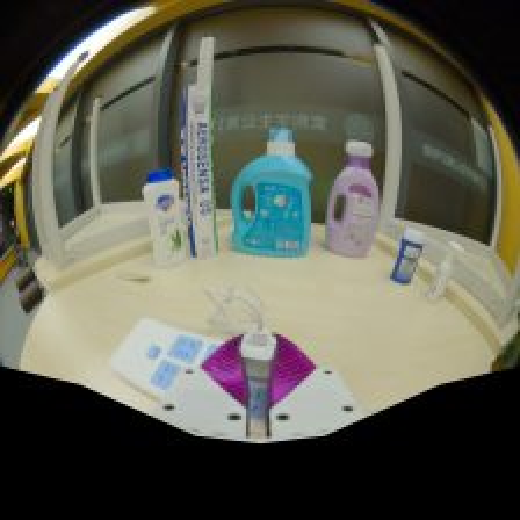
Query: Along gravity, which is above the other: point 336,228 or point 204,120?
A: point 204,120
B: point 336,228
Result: A
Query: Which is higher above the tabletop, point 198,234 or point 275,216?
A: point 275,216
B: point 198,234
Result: A
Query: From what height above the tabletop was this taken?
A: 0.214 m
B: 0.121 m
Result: A
